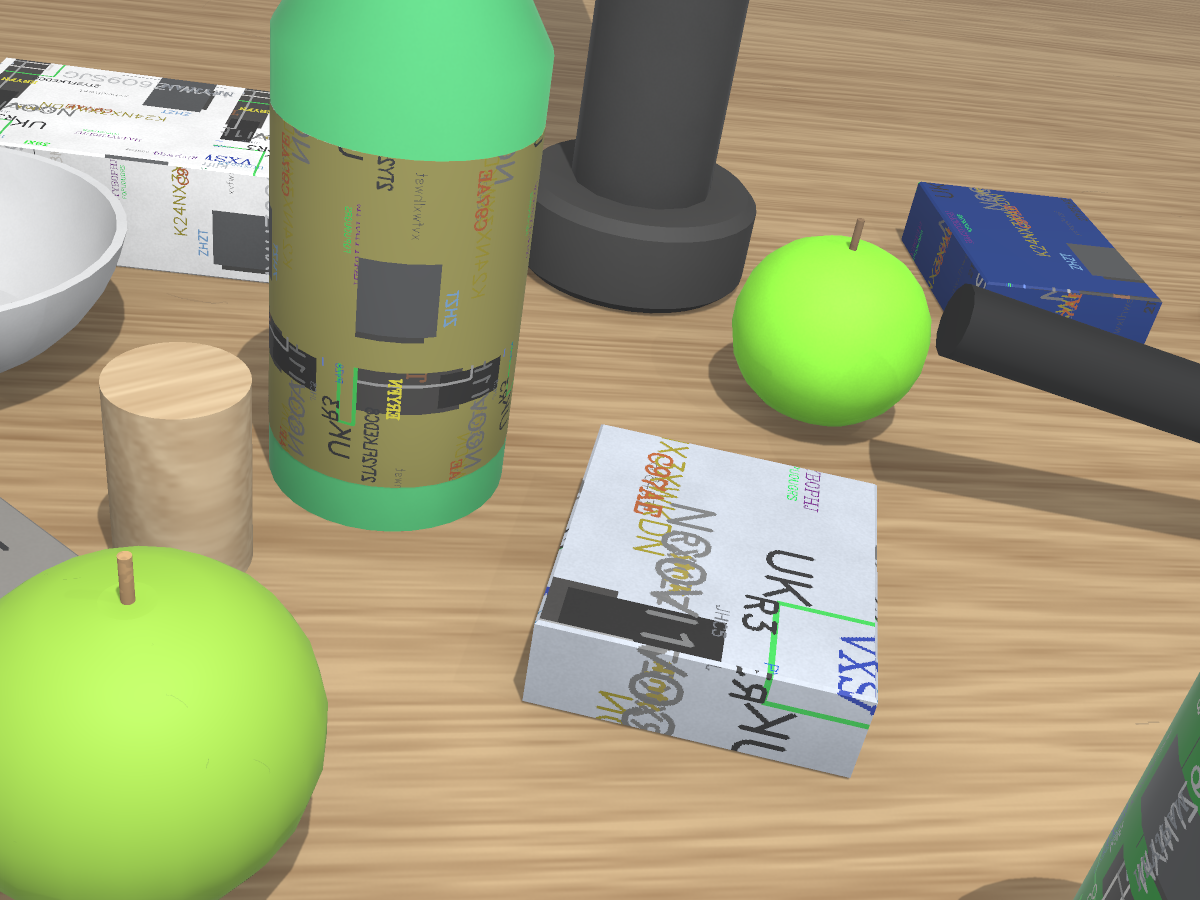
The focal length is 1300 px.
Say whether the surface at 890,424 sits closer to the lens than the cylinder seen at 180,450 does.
no

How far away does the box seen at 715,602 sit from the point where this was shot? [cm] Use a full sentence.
Relative to the camera, the box seen at 715,602 sits at a depth of 31.0 centimeters.

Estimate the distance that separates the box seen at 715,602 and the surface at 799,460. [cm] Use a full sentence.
The distance from the box seen at 715,602 to the surface at 799,460 is 11.6 centimeters.

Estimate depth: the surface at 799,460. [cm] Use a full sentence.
The distance between the lens and the surface at 799,460 is 41.5 centimeters.

